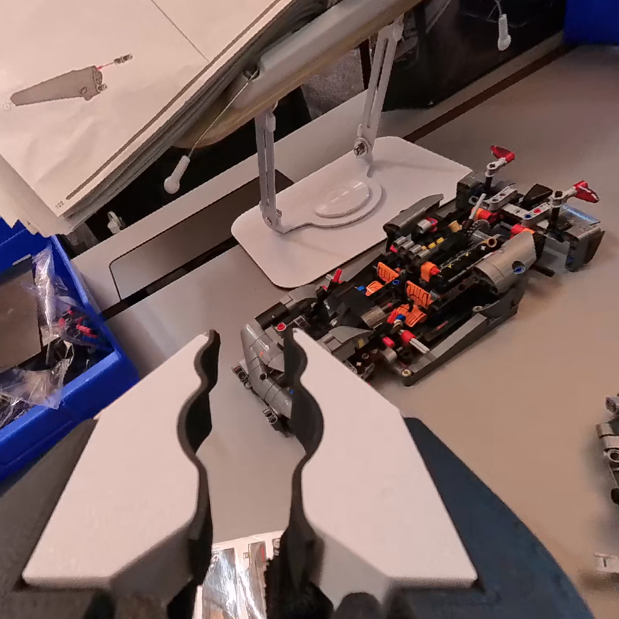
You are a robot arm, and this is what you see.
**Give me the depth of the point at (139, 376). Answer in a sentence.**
The range from the camera to the point at (139, 376) is 36.3 cm.

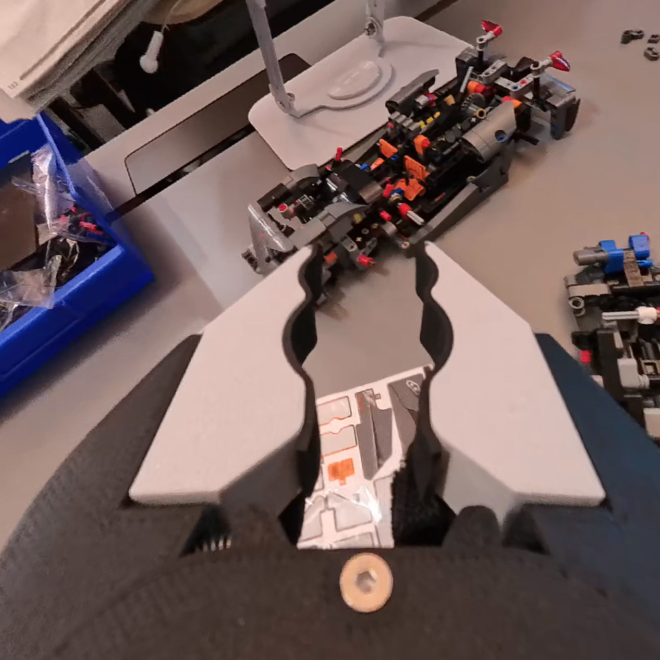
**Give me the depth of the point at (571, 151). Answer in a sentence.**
The range from the camera to the point at (571, 151) is 29.4 cm.

